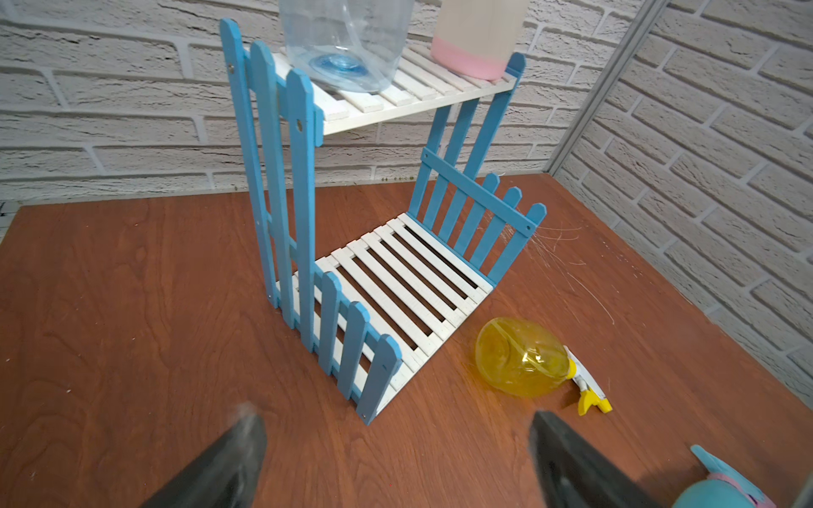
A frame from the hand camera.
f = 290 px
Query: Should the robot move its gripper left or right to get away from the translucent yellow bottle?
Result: left
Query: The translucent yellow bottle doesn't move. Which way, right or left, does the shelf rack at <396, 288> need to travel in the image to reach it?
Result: right
